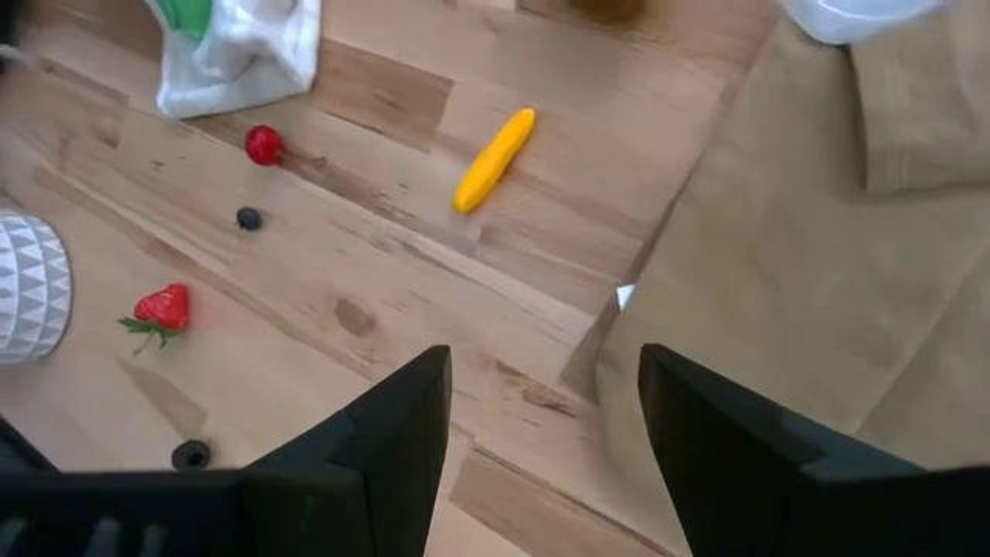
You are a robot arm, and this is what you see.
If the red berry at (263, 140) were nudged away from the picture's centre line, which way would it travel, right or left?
left
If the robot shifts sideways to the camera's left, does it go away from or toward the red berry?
toward
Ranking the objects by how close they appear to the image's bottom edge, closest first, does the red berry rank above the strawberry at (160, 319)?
no
